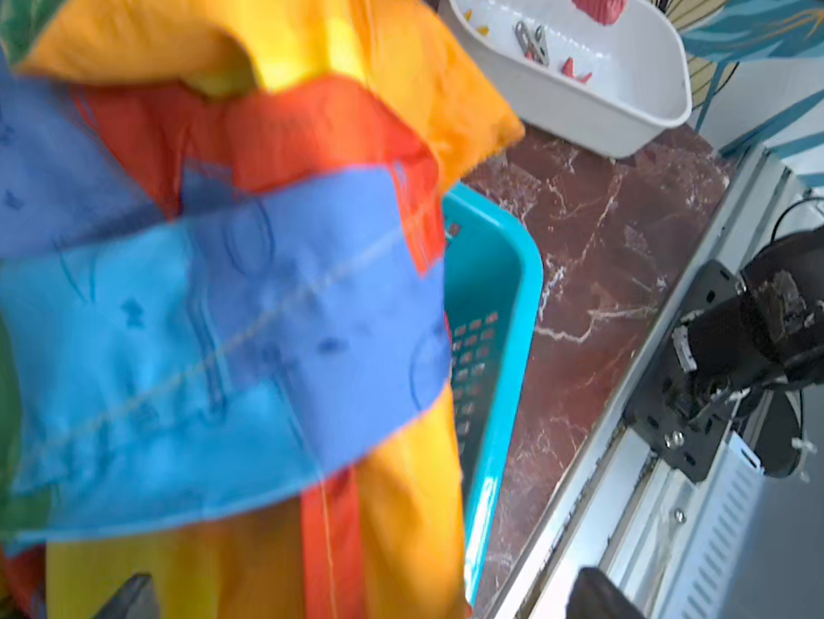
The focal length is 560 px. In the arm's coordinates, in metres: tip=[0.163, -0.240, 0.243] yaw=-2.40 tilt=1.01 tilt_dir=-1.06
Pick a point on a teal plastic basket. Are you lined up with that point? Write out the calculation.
Teal plastic basket: pixel (490, 261)
Where the gripper would land if lowered vertically: (346, 592)
Error right in the image ≈ 0.129 m
Error up in the image ≈ 0.164 m
Image right, in the arm's axes = (cos(yaw), sin(yaw)) = (cos(-2.40), sin(-2.40)) = (-0.737, -0.675)
Image up, in the arm's axes = (-sin(yaw), cos(yaw)) = (0.675, -0.737)
Move = error right × image right + error up × image up = 0.129 × (-0.737, -0.675) + 0.164 × (0.675, -0.737) = (0.016, -0.208) m
New position = tip + move = (0.163, -0.240) + (0.016, -0.208) = (0.179, -0.448) m
Length of the move = √(0.016² + (-0.208)²) = 0.209 m
Lined up (within 0.02 m)? 0.209 ≥ 0.02, so no
